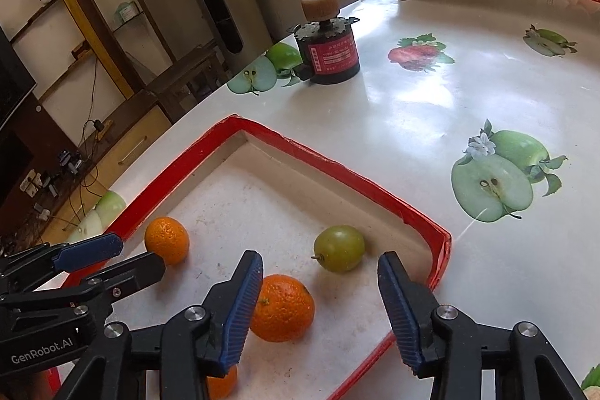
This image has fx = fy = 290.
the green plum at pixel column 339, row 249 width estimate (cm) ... 2.7
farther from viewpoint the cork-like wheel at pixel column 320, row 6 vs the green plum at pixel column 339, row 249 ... cork-like wheel
